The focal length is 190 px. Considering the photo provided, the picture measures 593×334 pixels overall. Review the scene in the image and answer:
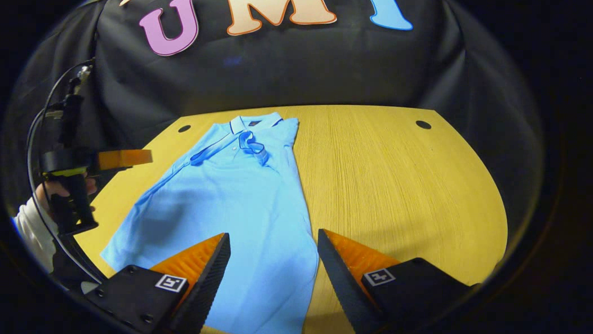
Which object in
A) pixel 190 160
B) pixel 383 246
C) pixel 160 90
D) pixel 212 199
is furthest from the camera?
pixel 160 90

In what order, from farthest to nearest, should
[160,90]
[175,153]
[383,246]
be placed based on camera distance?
[160,90] → [175,153] → [383,246]

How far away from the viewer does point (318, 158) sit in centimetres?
38.7

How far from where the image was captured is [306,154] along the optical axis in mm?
400

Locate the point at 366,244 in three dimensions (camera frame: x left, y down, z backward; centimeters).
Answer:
(-10.7, 12.9, -23.0)

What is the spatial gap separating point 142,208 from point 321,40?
74.0cm

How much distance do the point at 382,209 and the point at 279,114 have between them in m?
0.46

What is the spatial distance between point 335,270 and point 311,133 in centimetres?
40.5

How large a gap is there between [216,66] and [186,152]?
36.9 centimetres

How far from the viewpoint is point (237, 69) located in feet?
1.71

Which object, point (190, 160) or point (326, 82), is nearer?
point (190, 160)

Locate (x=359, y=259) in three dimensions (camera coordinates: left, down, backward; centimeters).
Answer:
(-4.3, 6.8, -9.8)

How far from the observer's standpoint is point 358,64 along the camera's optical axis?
1.625 feet

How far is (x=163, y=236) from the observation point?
0.797ft

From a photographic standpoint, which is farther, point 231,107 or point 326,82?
point 231,107

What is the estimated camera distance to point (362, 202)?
0.29 metres

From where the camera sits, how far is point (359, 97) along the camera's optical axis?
1.922 feet

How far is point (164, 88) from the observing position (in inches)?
21.23

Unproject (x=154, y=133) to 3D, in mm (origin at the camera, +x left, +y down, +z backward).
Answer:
(677, -179, -657)

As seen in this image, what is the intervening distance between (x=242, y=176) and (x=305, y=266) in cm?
23.3

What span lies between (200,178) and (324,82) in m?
0.52

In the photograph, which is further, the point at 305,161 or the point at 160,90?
the point at 160,90

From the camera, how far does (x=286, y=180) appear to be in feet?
1.09
